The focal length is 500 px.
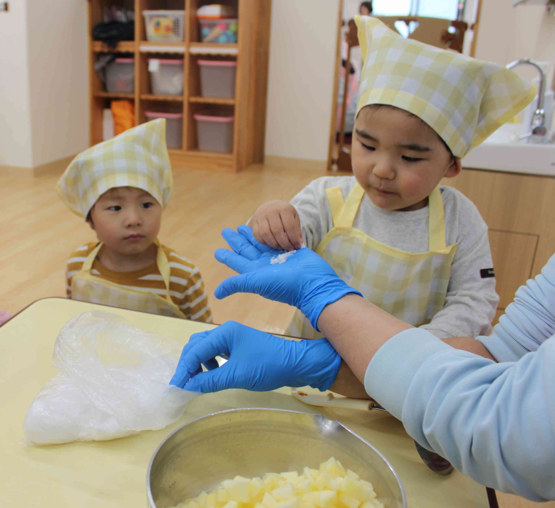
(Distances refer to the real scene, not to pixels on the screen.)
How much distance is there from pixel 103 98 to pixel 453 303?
14.0ft

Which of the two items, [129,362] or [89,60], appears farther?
[89,60]

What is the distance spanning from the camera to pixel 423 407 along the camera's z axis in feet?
1.59

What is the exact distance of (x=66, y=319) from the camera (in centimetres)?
83

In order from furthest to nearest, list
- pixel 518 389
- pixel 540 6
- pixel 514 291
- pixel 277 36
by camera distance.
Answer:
pixel 277 36 > pixel 540 6 > pixel 514 291 > pixel 518 389

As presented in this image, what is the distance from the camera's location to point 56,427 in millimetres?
562

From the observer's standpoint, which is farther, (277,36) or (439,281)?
(277,36)

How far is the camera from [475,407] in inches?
17.8

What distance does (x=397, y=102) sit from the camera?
0.87 m

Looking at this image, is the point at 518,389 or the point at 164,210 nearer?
the point at 518,389

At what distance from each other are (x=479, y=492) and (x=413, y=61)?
0.68 m

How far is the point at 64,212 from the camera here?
10.0 ft

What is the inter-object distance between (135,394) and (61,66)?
156 inches

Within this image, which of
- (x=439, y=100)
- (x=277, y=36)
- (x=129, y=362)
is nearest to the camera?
(x=129, y=362)

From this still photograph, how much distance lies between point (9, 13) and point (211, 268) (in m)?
2.46

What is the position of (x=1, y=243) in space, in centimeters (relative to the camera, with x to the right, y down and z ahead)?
(-140, -5, 255)

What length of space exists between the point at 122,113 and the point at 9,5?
3.80 feet

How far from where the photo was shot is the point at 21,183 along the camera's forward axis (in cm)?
357

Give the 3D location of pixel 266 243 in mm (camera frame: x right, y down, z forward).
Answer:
(-18, -18, 866)

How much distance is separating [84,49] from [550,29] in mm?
3620

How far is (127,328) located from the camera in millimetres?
728

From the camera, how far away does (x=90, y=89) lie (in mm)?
4270

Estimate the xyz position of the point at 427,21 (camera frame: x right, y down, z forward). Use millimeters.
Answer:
(802, -1243, 2684)
